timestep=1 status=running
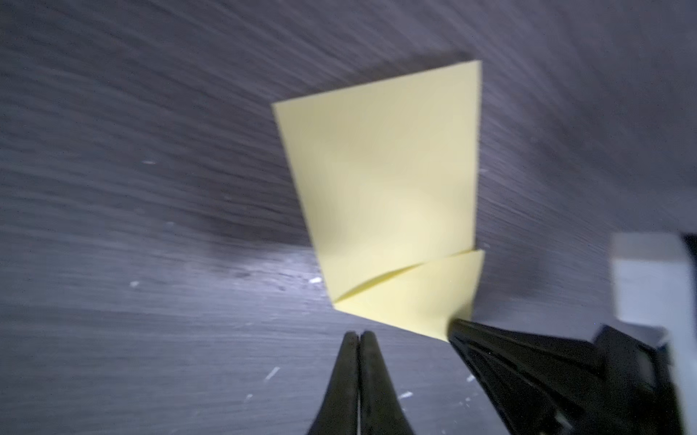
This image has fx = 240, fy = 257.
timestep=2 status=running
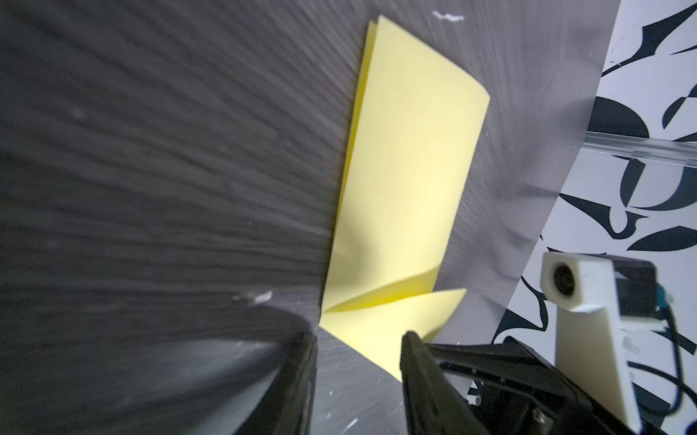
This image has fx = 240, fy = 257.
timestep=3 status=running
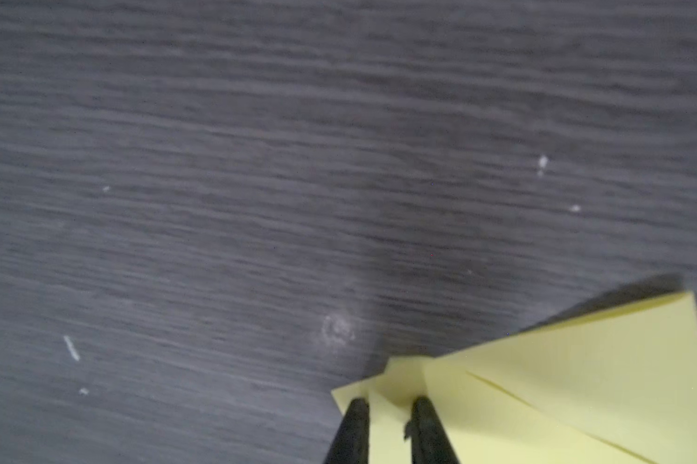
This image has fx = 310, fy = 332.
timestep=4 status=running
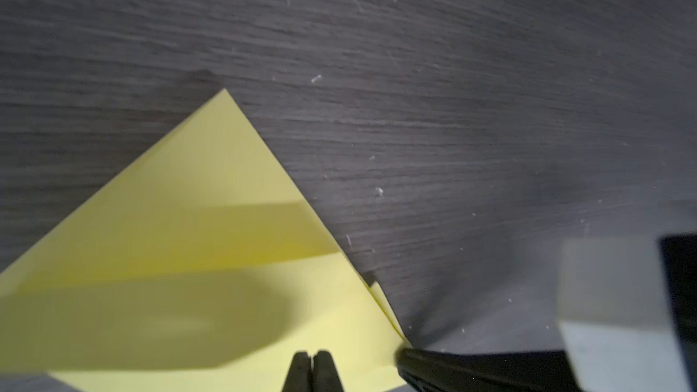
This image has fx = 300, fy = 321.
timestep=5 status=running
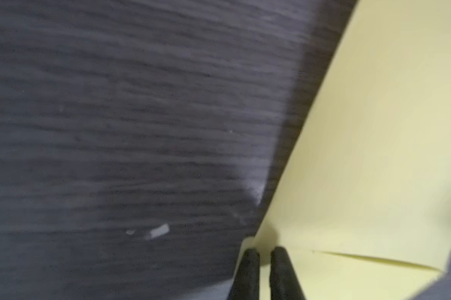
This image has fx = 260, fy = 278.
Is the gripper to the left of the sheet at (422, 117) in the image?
yes
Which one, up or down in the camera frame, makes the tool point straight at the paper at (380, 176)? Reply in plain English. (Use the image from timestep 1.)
Nudge it up.
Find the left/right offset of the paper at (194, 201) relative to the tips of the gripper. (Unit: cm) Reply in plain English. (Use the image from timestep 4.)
I'd say 3.6 centimeters left.
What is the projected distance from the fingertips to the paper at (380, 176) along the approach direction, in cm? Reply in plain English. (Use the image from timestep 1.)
The paper at (380, 176): 5.2 centimeters.
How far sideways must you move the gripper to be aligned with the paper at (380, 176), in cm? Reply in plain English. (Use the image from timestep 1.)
Roughly 1.4 centimeters right.
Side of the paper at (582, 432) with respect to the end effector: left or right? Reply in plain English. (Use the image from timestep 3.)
Should be right.
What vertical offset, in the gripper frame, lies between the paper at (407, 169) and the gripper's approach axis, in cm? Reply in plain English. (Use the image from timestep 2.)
Roughly 5.5 centimeters up.
